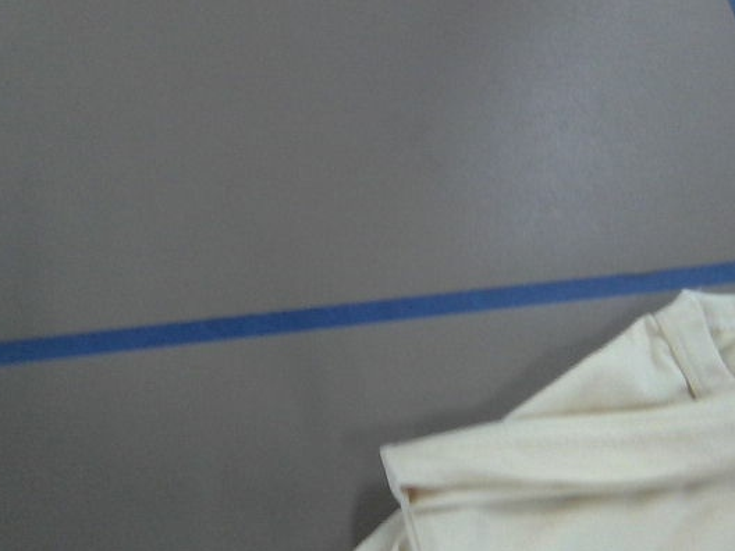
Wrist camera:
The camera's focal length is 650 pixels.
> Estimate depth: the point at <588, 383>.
9.8 in
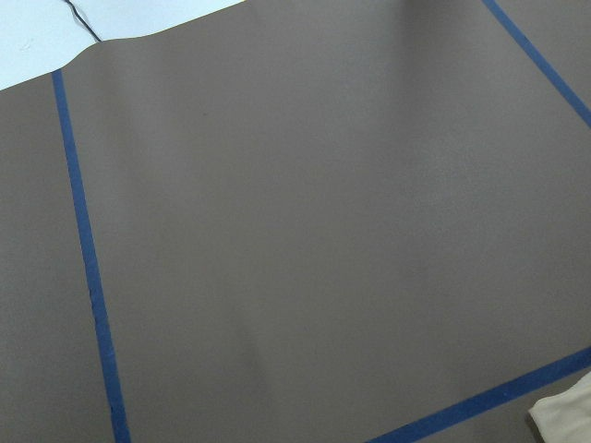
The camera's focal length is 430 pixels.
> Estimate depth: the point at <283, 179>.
13.4 in
